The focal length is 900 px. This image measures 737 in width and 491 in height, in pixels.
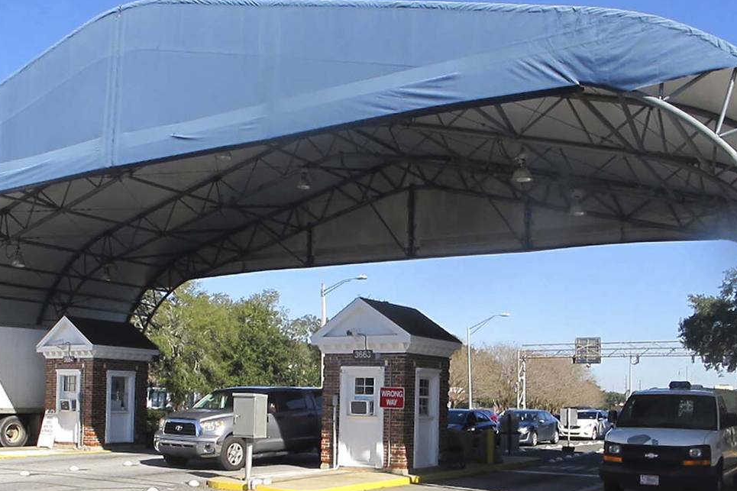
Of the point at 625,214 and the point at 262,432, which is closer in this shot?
the point at 262,432

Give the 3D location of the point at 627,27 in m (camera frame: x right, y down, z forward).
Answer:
(3.69, -3.11, 12.76)

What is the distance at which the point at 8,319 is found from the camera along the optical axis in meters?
31.5

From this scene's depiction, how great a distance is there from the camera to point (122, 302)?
114 feet

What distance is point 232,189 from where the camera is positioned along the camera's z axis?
25959 millimetres

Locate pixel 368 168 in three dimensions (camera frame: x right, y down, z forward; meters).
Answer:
(0.00, -2.27, 26.36)

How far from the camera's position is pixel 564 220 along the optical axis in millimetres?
25359

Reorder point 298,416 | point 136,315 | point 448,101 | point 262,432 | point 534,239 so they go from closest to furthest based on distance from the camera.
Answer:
point 448,101
point 262,432
point 298,416
point 534,239
point 136,315

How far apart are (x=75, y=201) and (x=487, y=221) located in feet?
38.9

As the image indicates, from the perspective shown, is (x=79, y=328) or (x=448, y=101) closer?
(x=448, y=101)

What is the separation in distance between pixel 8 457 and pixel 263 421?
10.2m

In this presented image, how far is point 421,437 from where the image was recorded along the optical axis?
20.0m

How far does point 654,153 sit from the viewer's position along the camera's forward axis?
17039 mm

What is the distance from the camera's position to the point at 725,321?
45.5 meters

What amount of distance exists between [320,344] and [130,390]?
10.1 meters

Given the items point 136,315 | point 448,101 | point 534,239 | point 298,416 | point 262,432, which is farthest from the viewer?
point 136,315

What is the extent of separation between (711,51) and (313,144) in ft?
39.8

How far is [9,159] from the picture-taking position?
20.6 m

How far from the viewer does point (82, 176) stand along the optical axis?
61.6 feet

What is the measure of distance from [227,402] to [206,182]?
6.80 m

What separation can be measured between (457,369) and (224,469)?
194 ft

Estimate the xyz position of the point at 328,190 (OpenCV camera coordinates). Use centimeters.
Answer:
(-126, -174, 2842)

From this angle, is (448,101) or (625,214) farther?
(625,214)
